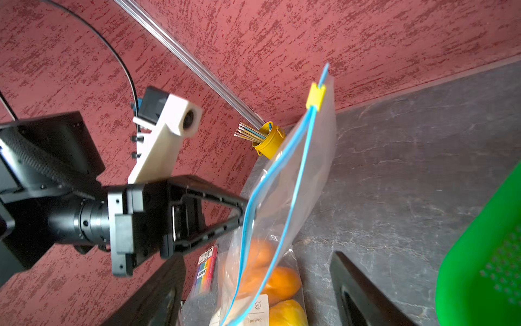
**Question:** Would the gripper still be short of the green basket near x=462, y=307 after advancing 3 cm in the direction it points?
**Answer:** No

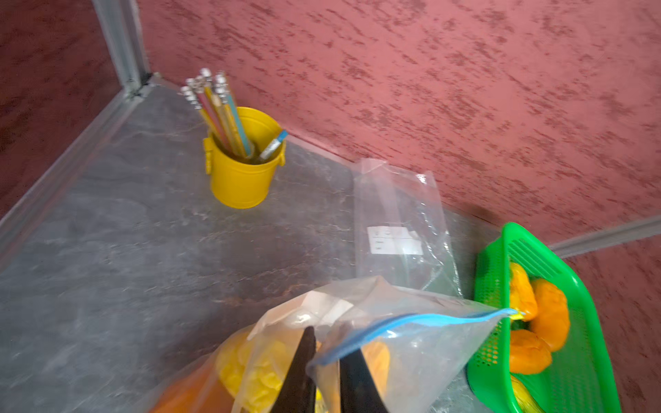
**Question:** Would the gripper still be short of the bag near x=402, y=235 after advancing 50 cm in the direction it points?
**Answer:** No

